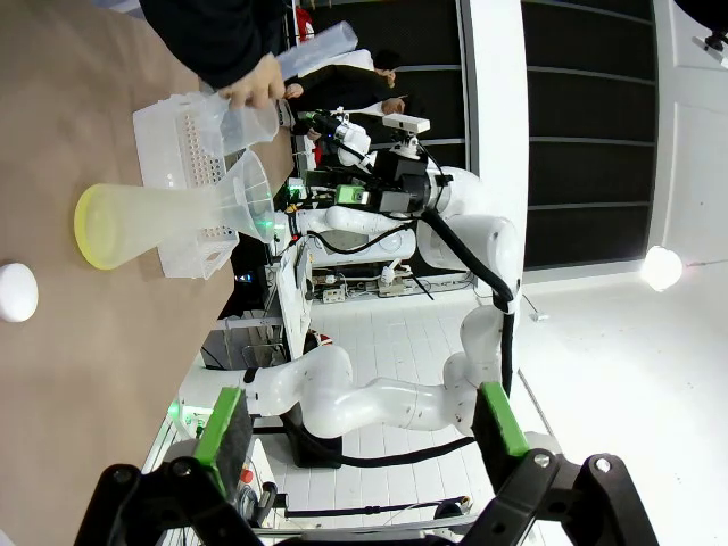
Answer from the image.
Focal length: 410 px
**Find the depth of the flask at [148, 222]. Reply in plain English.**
Roughly 0.40 metres.

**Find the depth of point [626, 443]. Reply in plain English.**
Roughly 2.74 metres.

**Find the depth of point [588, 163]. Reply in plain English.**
Roughly 4.54 metres.

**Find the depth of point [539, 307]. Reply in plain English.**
Roughly 4.67 metres.

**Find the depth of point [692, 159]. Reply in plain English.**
Roughly 3.74 metres.

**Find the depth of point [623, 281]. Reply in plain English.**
Roughly 4.99 metres.

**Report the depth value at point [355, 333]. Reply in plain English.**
It's 4.55 metres away.

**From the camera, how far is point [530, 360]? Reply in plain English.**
Roughly 3.87 metres from the viewpoint.

